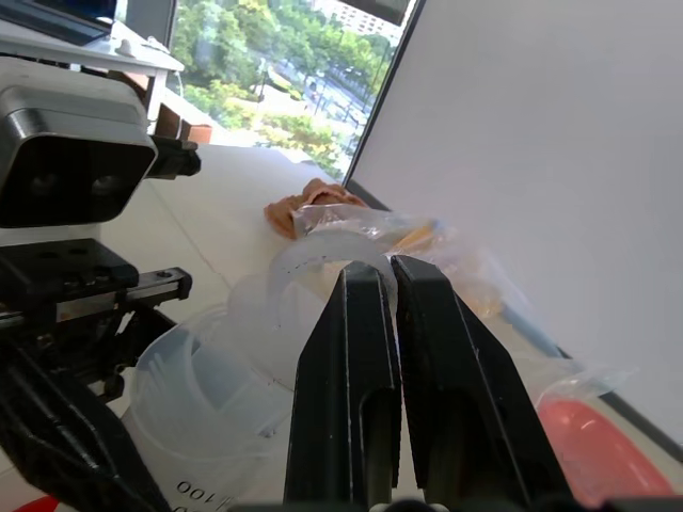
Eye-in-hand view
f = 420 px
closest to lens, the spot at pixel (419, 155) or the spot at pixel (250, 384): spot at pixel (250, 384)
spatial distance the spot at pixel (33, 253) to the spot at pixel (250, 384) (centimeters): 8.2
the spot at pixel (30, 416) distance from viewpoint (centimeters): 10.3
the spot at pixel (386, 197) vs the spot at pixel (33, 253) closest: spot at pixel (33, 253)
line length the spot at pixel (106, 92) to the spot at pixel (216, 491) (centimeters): 12.1
